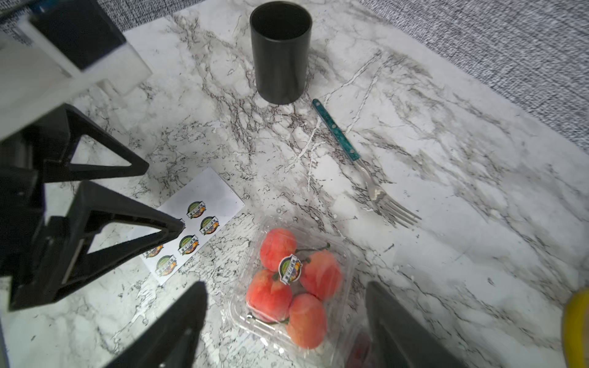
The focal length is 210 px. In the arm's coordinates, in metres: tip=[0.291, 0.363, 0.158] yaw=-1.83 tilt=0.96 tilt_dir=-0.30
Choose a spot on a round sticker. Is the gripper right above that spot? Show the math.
Round sticker: pixel (289, 269)
Where the gripper would land: (282, 297)
Gap right in the image ≈ 0.006 m
Gap up in the image ≈ 0.022 m
Image right, in the arm's axes = (cos(yaw), sin(yaw)) = (cos(-1.83), sin(-1.83)) = (-0.256, -0.967)
Image up, in the arm's axes = (-sin(yaw), cos(yaw)) = (0.967, -0.256)
Move = gap right × image right + gap up × image up = 0.006 × (-0.256, -0.967) + 0.022 × (0.967, -0.256) = (0.020, -0.011) m
Target = tip + move = (0.291, 0.363) + (0.020, -0.011) = (0.311, 0.352) m
Distance to move = √(0.020² + (-0.011)²) = 0.023 m
Lined up (within 0.02 m)? 0.023 ≥ 0.02, so no
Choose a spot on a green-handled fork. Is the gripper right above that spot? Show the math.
Green-handled fork: pixel (350, 152)
Where the gripper would land: (282, 297)
Gap right in the image ≈ 0.095 m
Gap up in the image ≈ 0.170 m
Image right, in the arm's axes = (cos(yaw), sin(yaw)) = (cos(-1.83), sin(-1.83)) = (-0.256, -0.967)
Image up, in the arm's axes = (-sin(yaw), cos(yaw)) = (0.967, -0.256)
Move = gap right × image right + gap up × image up = 0.095 × (-0.256, -0.967) + 0.170 × (0.967, -0.256) = (0.140, -0.135) m
Target = tip + move = (0.291, 0.363) + (0.140, -0.135) = (0.431, 0.228) m
Distance to move = √(0.140² + (-0.135)²) = 0.194 m
Lined up (within 0.02 m)? 0.194 ≥ 0.02, so no
